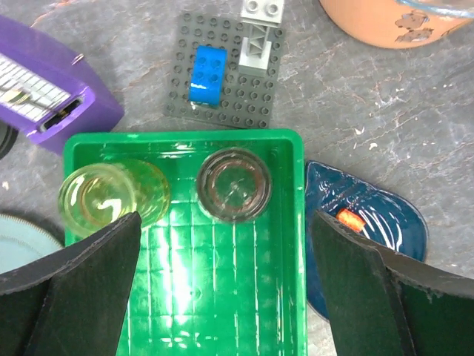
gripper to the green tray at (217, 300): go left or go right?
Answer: left
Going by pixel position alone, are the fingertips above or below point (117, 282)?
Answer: above
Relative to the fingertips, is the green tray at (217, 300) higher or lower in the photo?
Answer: lower
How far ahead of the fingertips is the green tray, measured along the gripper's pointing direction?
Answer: 5.4 cm
